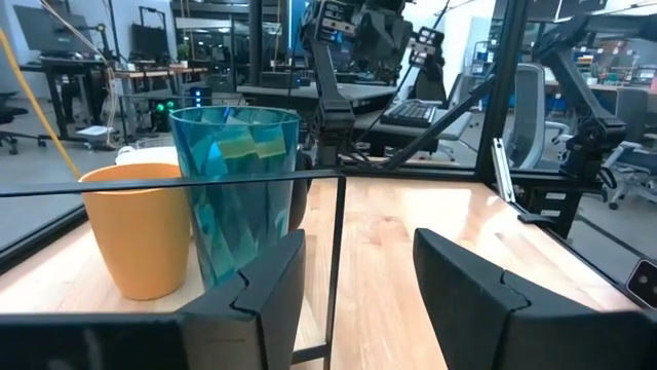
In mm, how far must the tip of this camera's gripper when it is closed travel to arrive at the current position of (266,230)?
137

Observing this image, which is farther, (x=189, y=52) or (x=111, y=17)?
(x=189, y=52)

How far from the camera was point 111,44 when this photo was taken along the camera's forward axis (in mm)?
4292

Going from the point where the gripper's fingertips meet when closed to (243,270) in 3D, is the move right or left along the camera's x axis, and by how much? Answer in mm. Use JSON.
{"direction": "left", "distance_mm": 30}

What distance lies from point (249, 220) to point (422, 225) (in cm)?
38.6

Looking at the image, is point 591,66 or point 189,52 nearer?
point 591,66

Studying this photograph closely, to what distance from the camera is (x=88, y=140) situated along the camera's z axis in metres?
4.133

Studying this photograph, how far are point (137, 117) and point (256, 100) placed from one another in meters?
4.274

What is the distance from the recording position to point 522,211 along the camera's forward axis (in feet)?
2.082

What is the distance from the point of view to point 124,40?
4352 mm

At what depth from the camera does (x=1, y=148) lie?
3.775 meters

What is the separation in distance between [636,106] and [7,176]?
5.974 metres

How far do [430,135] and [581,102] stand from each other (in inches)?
14.52

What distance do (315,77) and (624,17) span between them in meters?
0.669

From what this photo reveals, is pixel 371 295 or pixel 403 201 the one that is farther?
pixel 403 201

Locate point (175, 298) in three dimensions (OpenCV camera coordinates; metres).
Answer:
(-0.134, 0.095, 0.284)

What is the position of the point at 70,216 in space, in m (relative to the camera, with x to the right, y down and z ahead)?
(-0.381, 0.041, 0.480)

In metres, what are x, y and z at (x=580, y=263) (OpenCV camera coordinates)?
(0.352, 0.106, 0.463)

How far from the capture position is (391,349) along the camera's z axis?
0.306 metres

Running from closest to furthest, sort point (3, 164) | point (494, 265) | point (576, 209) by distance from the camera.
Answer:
point (494, 265) < point (576, 209) < point (3, 164)

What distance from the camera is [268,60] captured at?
1.225m

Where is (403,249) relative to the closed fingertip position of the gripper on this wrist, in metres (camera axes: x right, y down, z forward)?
(0.094, 0.068, 0.365)

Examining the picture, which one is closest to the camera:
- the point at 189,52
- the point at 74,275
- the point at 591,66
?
the point at 74,275

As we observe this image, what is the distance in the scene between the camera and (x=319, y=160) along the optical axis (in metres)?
0.774

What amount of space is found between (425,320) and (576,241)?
8.838 ft

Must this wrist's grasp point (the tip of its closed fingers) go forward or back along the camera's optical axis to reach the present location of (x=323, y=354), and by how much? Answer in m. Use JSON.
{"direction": "forward", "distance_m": 0.145}

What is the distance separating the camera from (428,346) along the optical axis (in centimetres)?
31.2
